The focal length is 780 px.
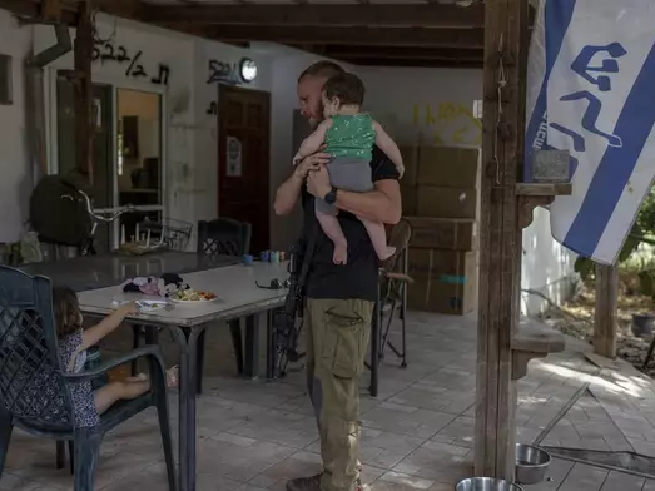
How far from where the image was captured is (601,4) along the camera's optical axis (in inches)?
116

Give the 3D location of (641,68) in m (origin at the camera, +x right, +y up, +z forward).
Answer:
(1.16, 0.65, 2.91)

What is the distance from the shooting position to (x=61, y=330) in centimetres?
263

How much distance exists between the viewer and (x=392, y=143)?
2.87m

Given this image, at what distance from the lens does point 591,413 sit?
4.39 metres

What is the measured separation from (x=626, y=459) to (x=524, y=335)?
1.07 m

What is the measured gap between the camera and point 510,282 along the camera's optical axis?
3096 mm

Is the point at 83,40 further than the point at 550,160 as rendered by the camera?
Yes

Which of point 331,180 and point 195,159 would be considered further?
point 195,159

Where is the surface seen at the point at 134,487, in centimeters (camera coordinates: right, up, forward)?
(-79, -99, 318)

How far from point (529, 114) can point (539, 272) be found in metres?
5.58

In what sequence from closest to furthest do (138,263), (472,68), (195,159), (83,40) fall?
1. (138,263)
2. (83,40)
3. (195,159)
4. (472,68)

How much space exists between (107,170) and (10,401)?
160 inches

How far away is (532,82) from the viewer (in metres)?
3.08

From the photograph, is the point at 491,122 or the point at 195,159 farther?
the point at 195,159

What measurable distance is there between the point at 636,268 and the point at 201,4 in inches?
230

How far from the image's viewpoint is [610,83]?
295cm

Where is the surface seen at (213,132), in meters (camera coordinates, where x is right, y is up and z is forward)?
(-1.11, 1.10, 7.55)

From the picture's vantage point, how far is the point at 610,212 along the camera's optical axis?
2985 millimetres

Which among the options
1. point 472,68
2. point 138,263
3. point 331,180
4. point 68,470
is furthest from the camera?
point 472,68

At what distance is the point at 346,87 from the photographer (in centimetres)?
273

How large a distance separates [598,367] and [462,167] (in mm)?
2711

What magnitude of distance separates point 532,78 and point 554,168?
405 millimetres
